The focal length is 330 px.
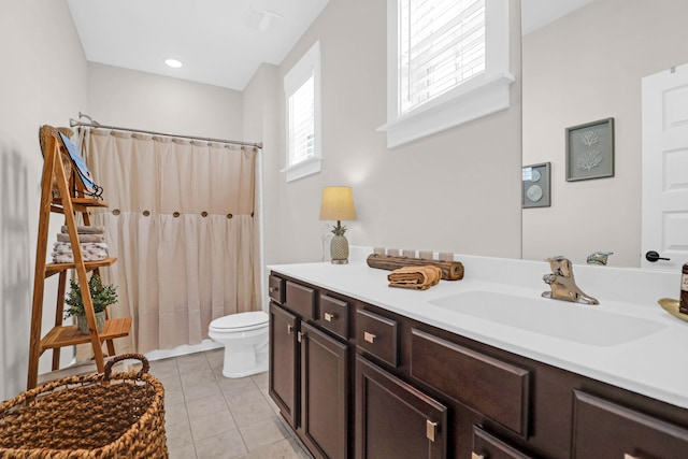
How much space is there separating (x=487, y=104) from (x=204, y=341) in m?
2.97

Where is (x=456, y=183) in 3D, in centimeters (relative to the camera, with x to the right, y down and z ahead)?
(50, -21, 146)

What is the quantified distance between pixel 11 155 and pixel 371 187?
5.59 ft

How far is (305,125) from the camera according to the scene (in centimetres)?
284

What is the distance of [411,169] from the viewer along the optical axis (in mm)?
1695

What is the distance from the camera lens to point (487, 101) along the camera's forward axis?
1302 mm

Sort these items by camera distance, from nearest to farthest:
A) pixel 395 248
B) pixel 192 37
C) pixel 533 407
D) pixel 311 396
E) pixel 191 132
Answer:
1. pixel 533 407
2. pixel 311 396
3. pixel 395 248
4. pixel 192 37
5. pixel 191 132

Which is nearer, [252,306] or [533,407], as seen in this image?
[533,407]

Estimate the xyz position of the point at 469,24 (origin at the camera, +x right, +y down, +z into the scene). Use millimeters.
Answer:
(537, -881, 1398)

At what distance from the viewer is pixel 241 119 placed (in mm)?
3863

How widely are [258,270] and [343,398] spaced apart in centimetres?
221

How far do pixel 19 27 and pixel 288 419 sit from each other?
2.23 meters

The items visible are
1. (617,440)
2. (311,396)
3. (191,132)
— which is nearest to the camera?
(617,440)

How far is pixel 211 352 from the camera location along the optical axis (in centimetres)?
302

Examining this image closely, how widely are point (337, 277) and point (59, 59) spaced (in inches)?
92.1

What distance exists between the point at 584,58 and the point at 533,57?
168 millimetres

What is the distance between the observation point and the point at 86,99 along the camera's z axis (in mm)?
3072

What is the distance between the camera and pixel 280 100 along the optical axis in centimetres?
320

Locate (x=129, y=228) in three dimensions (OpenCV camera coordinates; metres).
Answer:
(-1.80, -0.01, 2.74)

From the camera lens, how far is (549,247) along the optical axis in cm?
113

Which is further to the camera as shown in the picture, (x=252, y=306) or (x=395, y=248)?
(x=252, y=306)

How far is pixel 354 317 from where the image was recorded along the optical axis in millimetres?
1171

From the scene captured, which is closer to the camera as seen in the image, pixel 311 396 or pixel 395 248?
pixel 311 396
